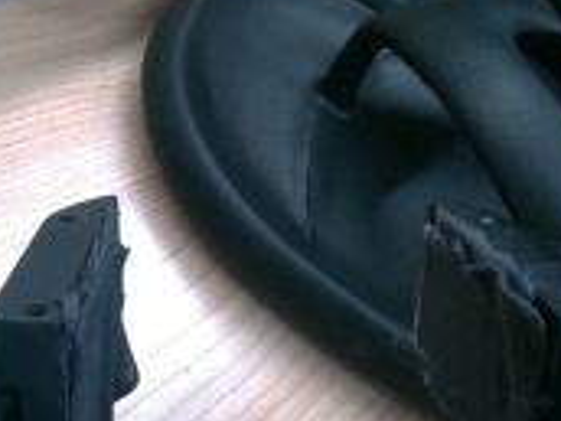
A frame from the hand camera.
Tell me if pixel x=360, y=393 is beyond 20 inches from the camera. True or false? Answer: False.
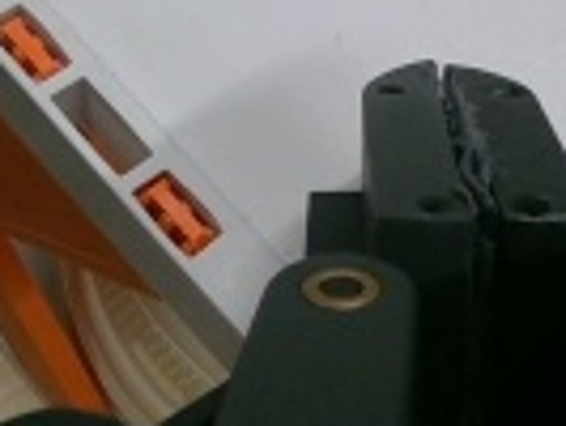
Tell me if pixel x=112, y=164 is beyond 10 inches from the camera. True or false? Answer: False.
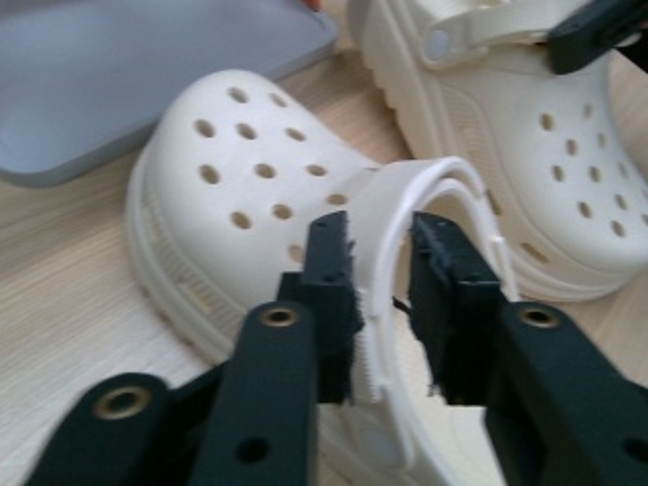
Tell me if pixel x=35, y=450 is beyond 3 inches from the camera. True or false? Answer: True.
